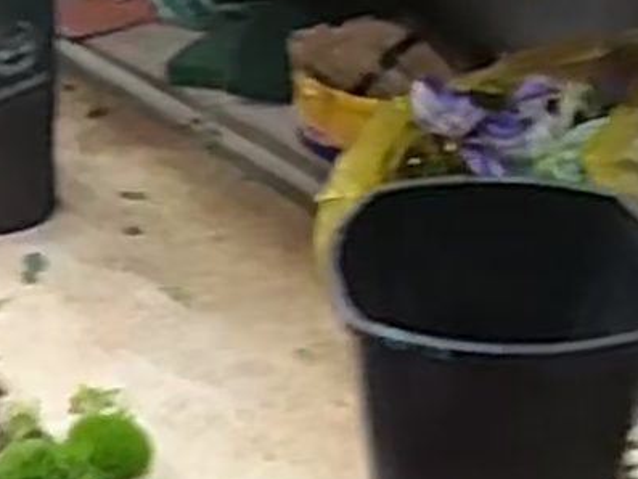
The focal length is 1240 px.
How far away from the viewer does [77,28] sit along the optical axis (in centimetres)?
201.8

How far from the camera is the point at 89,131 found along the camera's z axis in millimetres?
1648

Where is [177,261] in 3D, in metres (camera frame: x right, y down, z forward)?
(-0.152, 0.023, 1.330)

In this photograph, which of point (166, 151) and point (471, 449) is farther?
point (166, 151)

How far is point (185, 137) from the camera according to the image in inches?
63.27

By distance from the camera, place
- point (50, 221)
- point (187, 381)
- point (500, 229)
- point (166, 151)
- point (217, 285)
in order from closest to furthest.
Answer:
point (500, 229)
point (187, 381)
point (217, 285)
point (50, 221)
point (166, 151)

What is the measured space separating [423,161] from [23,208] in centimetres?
45.4

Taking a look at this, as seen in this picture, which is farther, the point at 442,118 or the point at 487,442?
the point at 442,118

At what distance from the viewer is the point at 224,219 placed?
1405 mm

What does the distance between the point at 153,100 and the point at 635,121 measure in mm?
786

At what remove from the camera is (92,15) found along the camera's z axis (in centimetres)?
204.1

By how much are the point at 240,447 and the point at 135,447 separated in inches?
4.98

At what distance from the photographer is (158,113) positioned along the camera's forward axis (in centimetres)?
170.1

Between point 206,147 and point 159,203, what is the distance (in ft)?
0.47

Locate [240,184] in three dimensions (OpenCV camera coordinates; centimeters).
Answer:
(-9.3, -6.5, 147.5)

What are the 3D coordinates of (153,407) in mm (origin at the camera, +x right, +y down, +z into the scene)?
(-148, 150, 1101)

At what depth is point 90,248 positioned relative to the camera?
1.36 metres

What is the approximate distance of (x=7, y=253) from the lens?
53.34 inches

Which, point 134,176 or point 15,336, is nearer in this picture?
point 15,336

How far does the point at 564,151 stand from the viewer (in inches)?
49.88

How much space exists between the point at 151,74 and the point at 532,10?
57.8 cm

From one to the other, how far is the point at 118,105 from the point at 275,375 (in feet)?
2.34

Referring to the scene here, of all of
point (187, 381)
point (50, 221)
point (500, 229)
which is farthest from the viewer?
point (50, 221)
